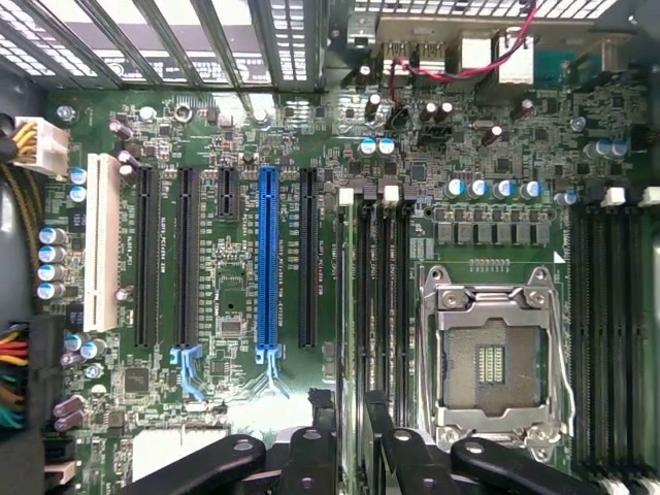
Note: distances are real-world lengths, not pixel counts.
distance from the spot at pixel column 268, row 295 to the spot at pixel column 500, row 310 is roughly one hundred eighteen millimetres
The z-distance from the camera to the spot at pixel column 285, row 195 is two hundred twelve millimetres.
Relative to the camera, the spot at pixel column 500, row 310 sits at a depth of two hundred seven millimetres.
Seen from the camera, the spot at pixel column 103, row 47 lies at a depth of one hundred seventy-two millimetres.
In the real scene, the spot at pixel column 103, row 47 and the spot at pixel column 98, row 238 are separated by eighty-five millimetres, point to point.
